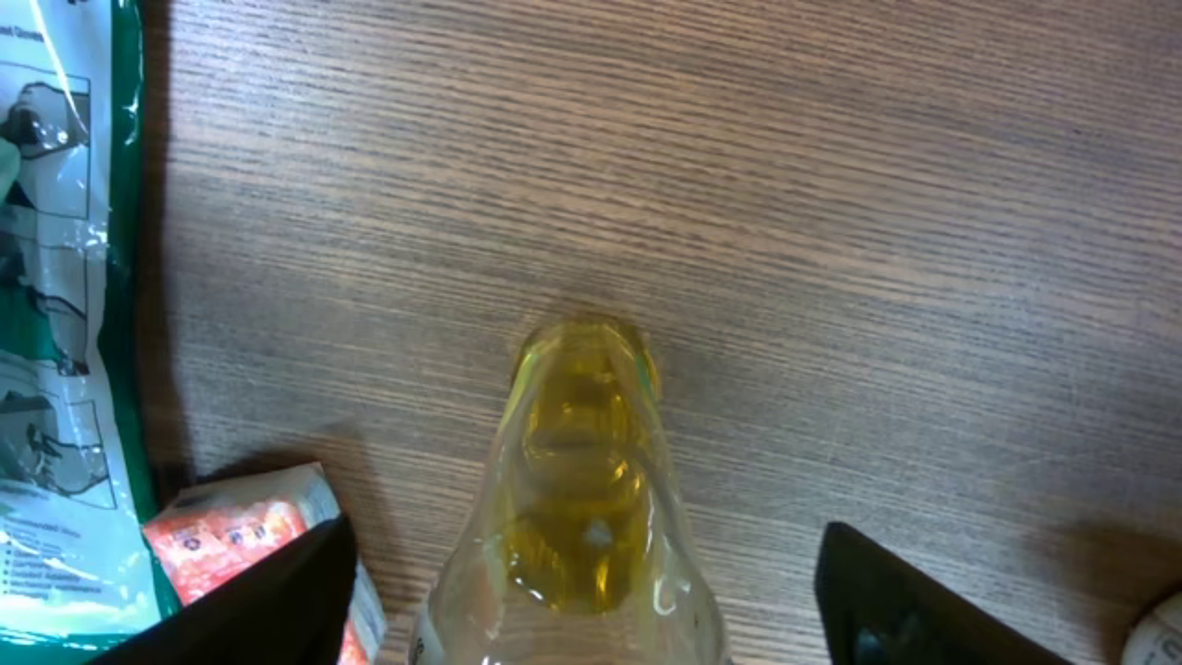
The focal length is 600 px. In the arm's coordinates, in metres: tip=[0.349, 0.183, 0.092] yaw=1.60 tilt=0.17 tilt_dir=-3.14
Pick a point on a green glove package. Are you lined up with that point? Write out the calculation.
Green glove package: at (84, 584)
Going straight down, the gripper lands at: (585, 358)
Offset right in the picture ≈ -0.174 m
Offset up in the picture ≈ -0.082 m
Picture right, in the arm's axes = (cos(yaw), sin(yaw)) = (cos(1.60), sin(1.60)) = (-0.029, 1.000)
Picture up, in the arm's axes = (-sin(yaw), cos(yaw)) = (-1.000, -0.029)
Move = offset right · picture right + offset up · picture up = -0.174 · (-0.029, 1.000) + (-0.082) · (-1.000, -0.029) = (0.087, -0.172) m
Target = tip + move = (0.349, 0.183) + (0.087, -0.172) = (0.436, 0.011) m
Length of the move = √(0.087² + (-0.172)²) = 0.193 m
Lined up (within 0.02 m)? 0.193 ≥ 0.02, so no
